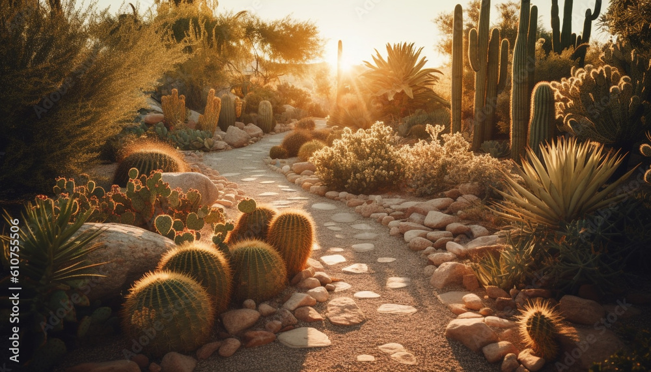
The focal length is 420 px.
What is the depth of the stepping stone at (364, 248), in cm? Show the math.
Endpoints: (352, 248), (374, 246)
Physical size ~ 29.7 cm
Size in pixels = sqrt((374 - 352)**2 + (248 - 246)**2) = 22 px
Distance = focal length * physical size / size in pixels = 420 * 29.7 / 22 = 567.0 cm
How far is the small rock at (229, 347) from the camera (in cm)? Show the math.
Endpoints: (219, 347), (240, 347)
Physical size ~ 15.6 cm
Size in pixels = 240 - 219 = 21 px
Distance = focal length * physical size / size in pixels = 420 * 15.6 / 21 = 312.0 cm
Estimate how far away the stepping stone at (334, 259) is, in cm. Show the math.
Endpoints: (322, 261), (345, 258)
Physical size ~ 29.2 cm
Size in pixels = sqrt((345 - 322)**2 + (261 - 258)**2) = 23 px
Distance = focal length * physical size / size in pixels = 420 * 29.2 / 23 = 533.2 cm
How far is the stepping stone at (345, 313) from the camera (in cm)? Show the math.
Endpoints: (325, 314), (364, 314)
Physical size ~ 35.2 cm
Size in pixels = 364 - 325 = 39 px
Distance = focal length * physical size / size in pixels = 420 * 35.2 / 39 = 379.1 cm
